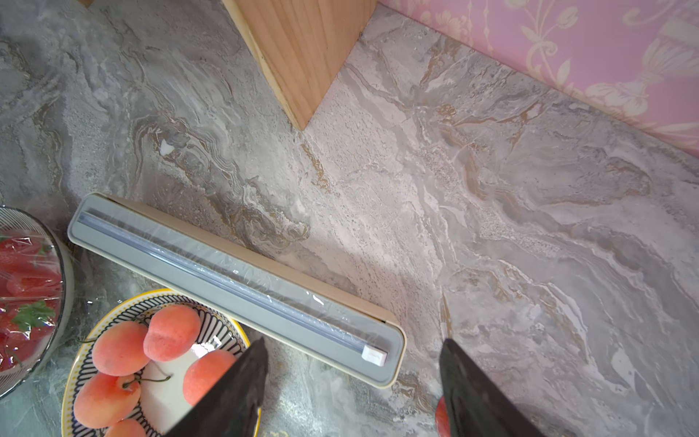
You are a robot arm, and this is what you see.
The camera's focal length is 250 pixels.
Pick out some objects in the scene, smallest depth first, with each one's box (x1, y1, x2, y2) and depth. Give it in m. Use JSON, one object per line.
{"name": "plastic wrap dispenser", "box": [68, 193, 406, 388], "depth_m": 0.220}
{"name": "wooden block", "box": [223, 0, 377, 130], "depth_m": 0.232}
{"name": "peach", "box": [183, 350, 236, 406], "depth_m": 0.240}
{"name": "peach", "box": [74, 373, 141, 428], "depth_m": 0.241}
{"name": "peach", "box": [92, 321, 150, 376], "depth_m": 0.242}
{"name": "peach", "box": [144, 304, 201, 362], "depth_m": 0.246}
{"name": "patterned plate", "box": [62, 289, 250, 437], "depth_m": 0.276}

